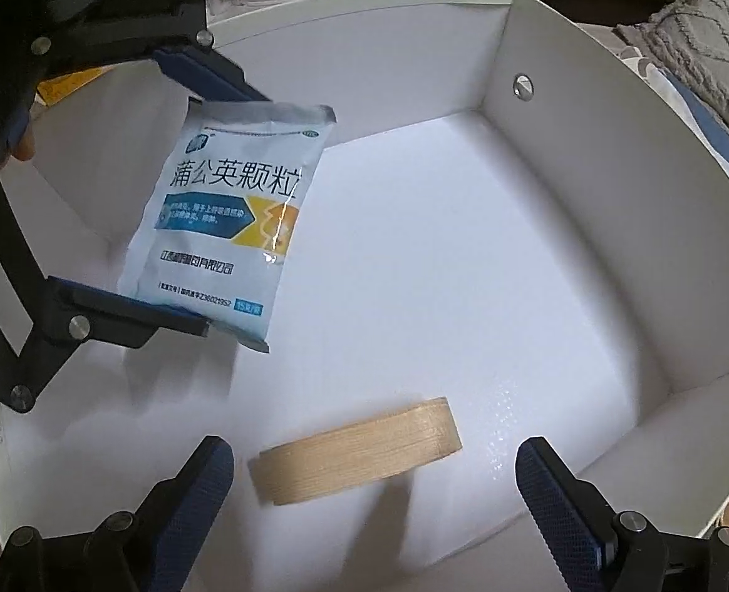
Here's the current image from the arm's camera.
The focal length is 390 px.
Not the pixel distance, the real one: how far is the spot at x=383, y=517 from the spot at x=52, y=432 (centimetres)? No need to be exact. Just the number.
21
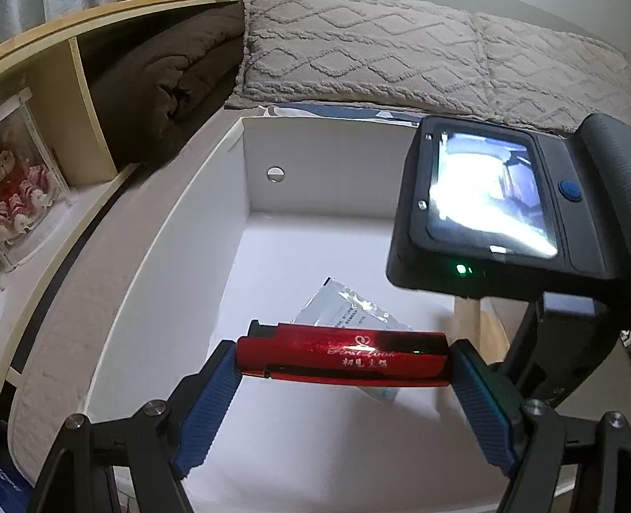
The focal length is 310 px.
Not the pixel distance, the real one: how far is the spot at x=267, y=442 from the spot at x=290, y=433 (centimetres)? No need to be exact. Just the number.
2
